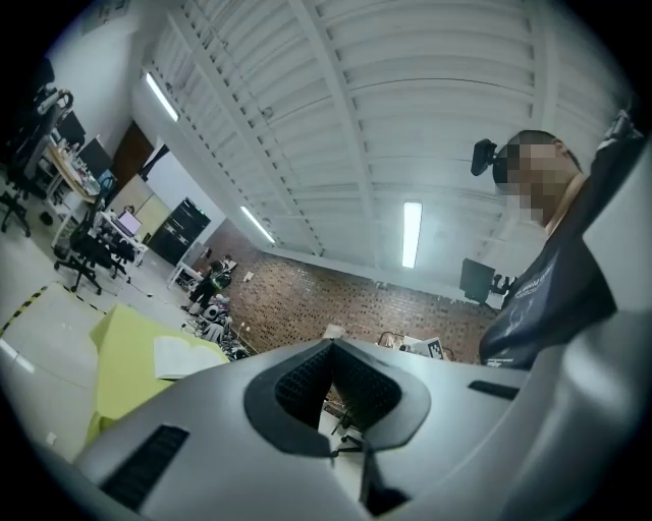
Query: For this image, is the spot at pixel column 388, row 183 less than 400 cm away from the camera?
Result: yes
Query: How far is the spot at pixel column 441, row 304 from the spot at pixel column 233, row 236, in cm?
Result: About 773 cm.
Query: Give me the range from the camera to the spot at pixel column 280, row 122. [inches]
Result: It's roughly 60 in from the lens.
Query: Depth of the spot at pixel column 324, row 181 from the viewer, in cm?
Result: That's 212 cm.
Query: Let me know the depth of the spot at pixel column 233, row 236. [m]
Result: Depth: 6.32 m.
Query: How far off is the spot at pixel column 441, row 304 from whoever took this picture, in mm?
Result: The spot at pixel column 441, row 304 sits about 2299 mm away.
